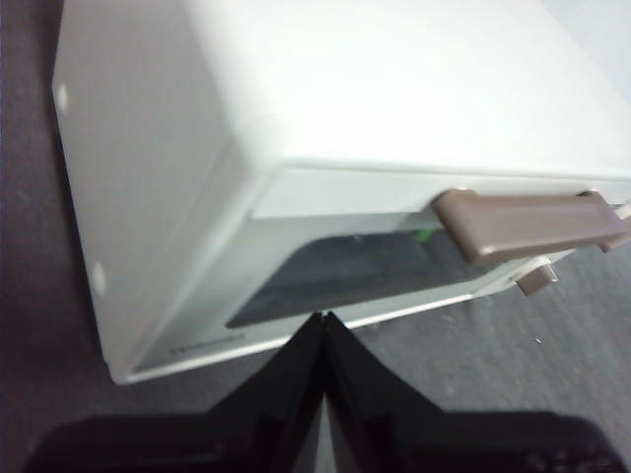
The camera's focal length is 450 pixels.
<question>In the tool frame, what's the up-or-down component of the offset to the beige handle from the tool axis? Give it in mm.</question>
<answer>up by 13 mm</answer>
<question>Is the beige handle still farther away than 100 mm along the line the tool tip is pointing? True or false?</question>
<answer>false</answer>
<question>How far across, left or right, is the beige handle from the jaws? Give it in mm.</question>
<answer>right by 85 mm</answer>
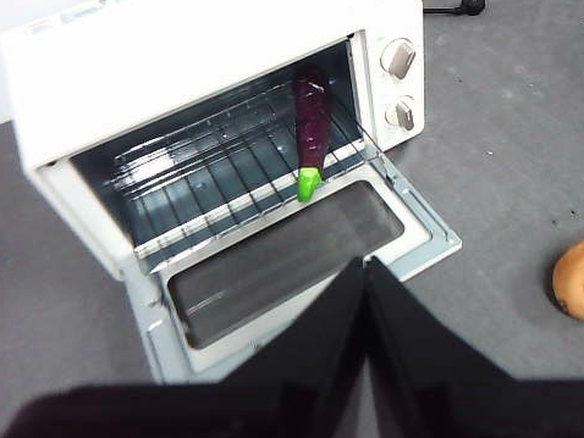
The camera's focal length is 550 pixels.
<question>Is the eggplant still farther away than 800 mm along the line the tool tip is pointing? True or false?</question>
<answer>false</answer>
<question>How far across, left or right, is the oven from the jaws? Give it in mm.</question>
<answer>left by 138 mm</answer>
